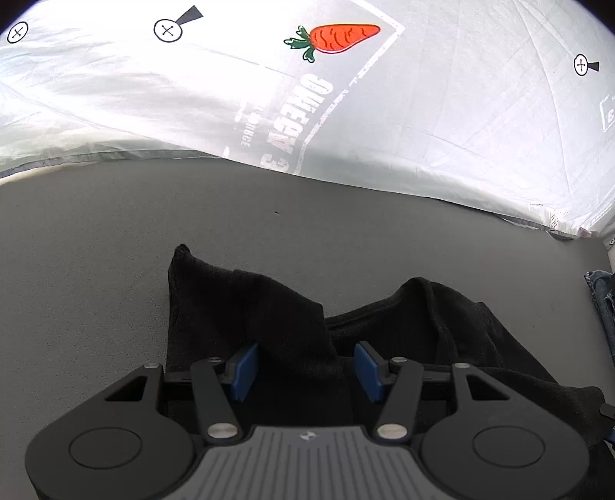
Prompt: depth from camera for the surface at (x=309, y=395)
Report lengths in cm. Tell me briefly.
Response: About 13.9 cm from the camera.

Prompt: How far is the surface at (x=349, y=195) from where the picture was taken? Report lengths in cm. Tell me briefly.
Response: Close to 30.2 cm.

Prompt: depth from camera for the surface at (x=164, y=86)
Report lengths in cm. Tell me briefly.
Response: Maybe 19.8 cm.

Prompt: Report the depth value at the surface at (x=338, y=275). Report lengths in cm. Tell me briefly.
Response: About 22.9 cm from the camera.

Prompt: Range to the surface at (x=138, y=384)? Report lengths in cm. Answer in a sentence.
Response: The surface at (x=138, y=384) sits about 7.8 cm away.

Prompt: Next: the surface at (x=255, y=89) or the surface at (x=329, y=145), which is closer to the camera? Tell me briefly.
Response: the surface at (x=255, y=89)

